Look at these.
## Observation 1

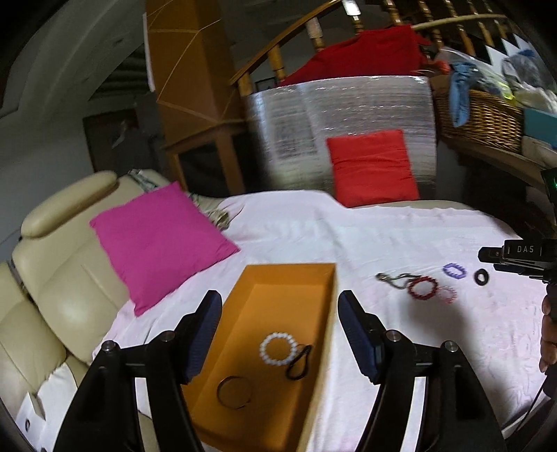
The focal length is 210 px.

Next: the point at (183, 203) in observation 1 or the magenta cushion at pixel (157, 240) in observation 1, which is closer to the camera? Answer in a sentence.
In the depth comparison of the point at (183, 203) in observation 1 and the magenta cushion at pixel (157, 240) in observation 1, the closer one is the magenta cushion at pixel (157, 240) in observation 1.
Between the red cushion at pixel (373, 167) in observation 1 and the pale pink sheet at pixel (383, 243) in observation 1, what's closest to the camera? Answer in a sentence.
Comparing the red cushion at pixel (373, 167) in observation 1 and the pale pink sheet at pixel (383, 243) in observation 1, the smaller distance from the camera belongs to the pale pink sheet.
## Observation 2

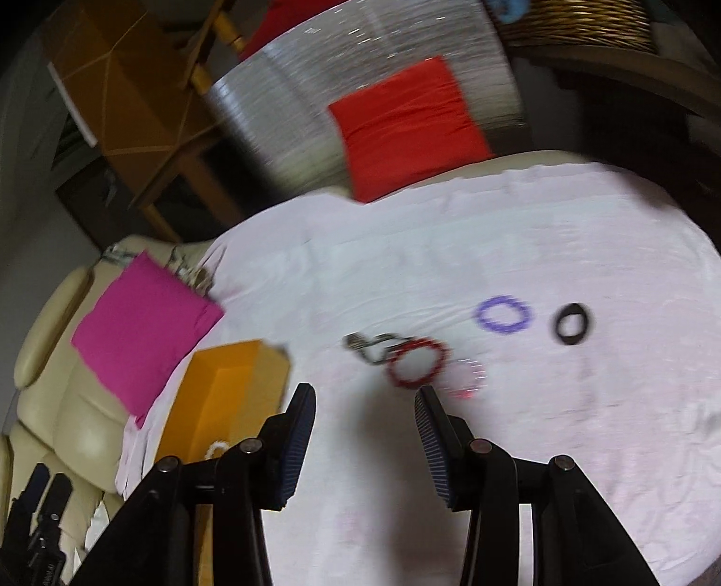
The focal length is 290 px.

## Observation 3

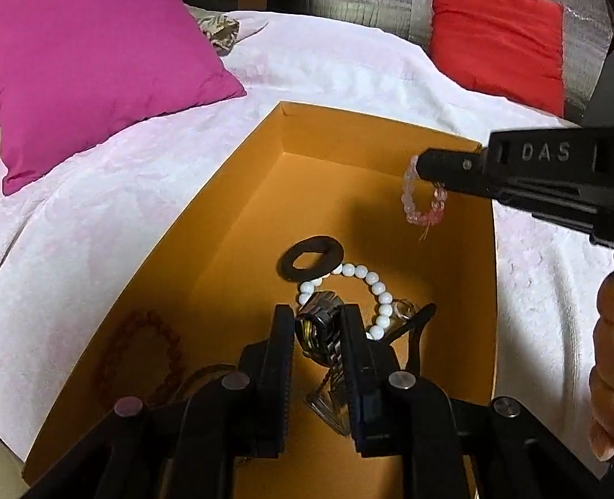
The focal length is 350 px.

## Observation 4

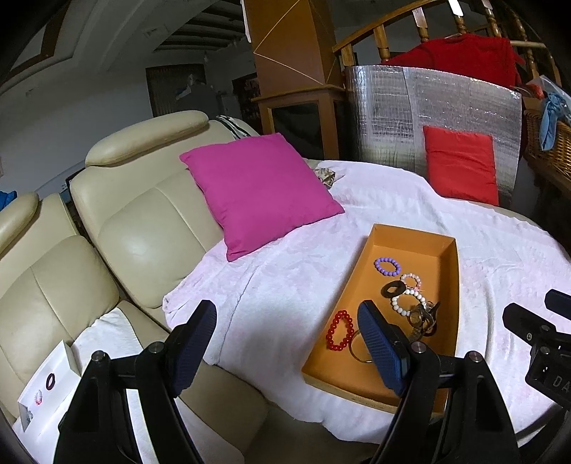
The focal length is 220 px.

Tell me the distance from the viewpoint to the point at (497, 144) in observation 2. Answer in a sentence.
The depth of the point at (497, 144) in observation 2 is 0.819m.
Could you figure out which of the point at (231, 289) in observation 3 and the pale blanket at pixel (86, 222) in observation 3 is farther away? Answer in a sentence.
For the point at (231, 289) in observation 3 versus the pale blanket at pixel (86, 222) in observation 3, the deeper object is the pale blanket at pixel (86, 222) in observation 3.
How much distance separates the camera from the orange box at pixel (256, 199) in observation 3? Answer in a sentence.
The z-distance from the camera to the orange box at pixel (256, 199) in observation 3 is 0.312m.
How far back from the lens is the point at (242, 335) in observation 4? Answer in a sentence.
The depth at the point at (242, 335) in observation 4 is 0.391m.
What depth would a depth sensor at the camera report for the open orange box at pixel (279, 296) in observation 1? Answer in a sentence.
The open orange box at pixel (279, 296) in observation 1 is at a depth of 0.451m.
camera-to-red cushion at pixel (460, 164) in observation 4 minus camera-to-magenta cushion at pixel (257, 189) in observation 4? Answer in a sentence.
Relative to the magenta cushion at pixel (257, 189) in observation 4, the red cushion at pixel (460, 164) in observation 4 is further back by 0.136m.
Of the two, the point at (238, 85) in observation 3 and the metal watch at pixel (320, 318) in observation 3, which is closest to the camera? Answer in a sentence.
The nearer to the camera, of the point at (238, 85) in observation 3 and the metal watch at pixel (320, 318) in observation 3, is the metal watch at pixel (320, 318) in observation 3.
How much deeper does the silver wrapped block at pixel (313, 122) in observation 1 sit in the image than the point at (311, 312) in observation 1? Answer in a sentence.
The front-to-back separation from the point at (311, 312) in observation 1 back to the silver wrapped block at pixel (313, 122) in observation 1 is 0.600m.
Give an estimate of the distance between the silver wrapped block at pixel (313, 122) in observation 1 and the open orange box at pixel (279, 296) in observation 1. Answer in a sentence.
The distance separating the silver wrapped block at pixel (313, 122) in observation 1 and the open orange box at pixel (279, 296) in observation 1 is roughly 0.928m.
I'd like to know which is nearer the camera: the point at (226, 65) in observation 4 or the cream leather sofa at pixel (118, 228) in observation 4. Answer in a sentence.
Of the point at (226, 65) in observation 4 and the cream leather sofa at pixel (118, 228) in observation 4, the shallower in depth is the cream leather sofa at pixel (118, 228) in observation 4.
